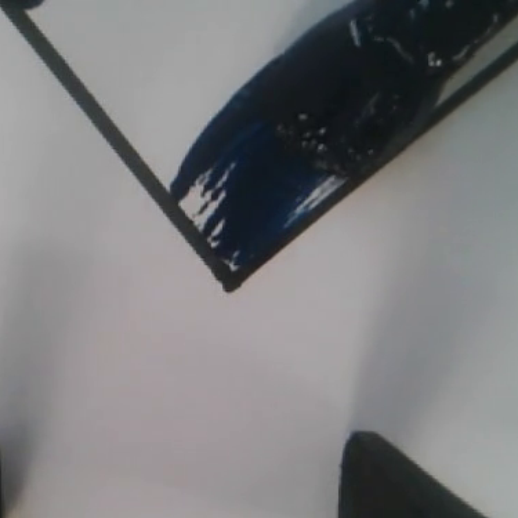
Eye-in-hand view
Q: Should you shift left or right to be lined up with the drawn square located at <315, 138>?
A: Right
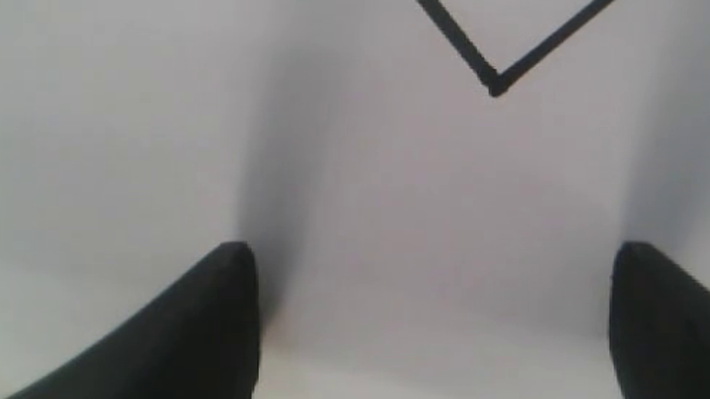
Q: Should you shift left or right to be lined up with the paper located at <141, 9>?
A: Left
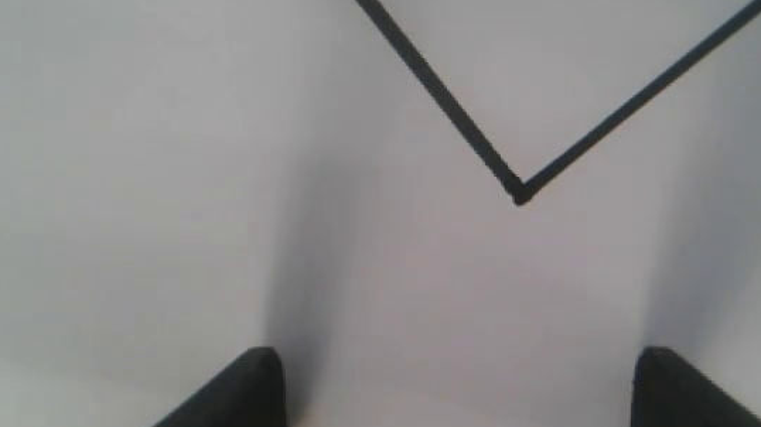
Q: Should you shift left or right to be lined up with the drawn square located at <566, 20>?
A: Right
